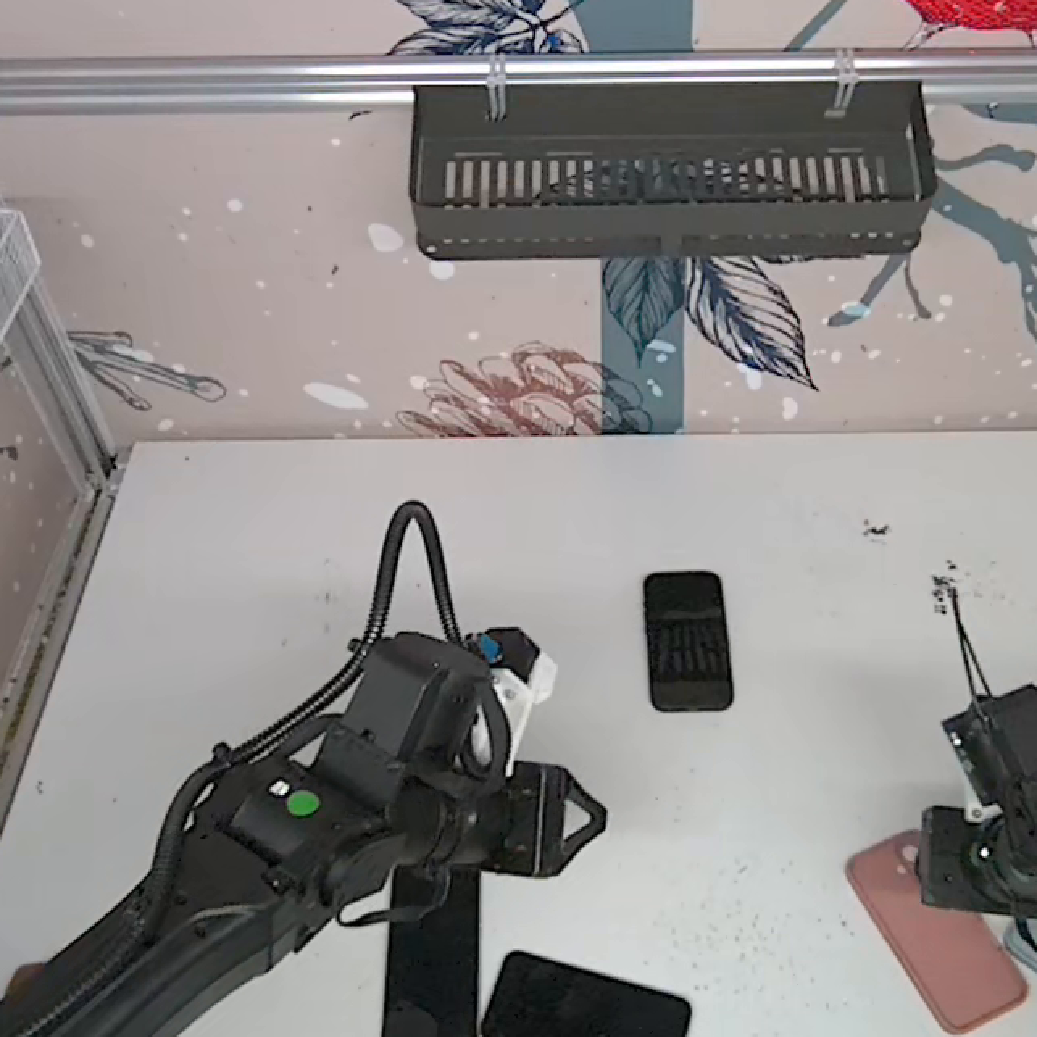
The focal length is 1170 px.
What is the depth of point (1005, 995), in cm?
87.2
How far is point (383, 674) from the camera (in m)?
0.608
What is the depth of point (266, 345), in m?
1.174
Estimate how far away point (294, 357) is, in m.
1.198
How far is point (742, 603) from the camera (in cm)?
109.7
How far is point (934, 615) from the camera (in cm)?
109.9
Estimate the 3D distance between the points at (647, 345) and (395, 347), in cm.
25.5
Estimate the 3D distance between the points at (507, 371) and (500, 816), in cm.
62.7
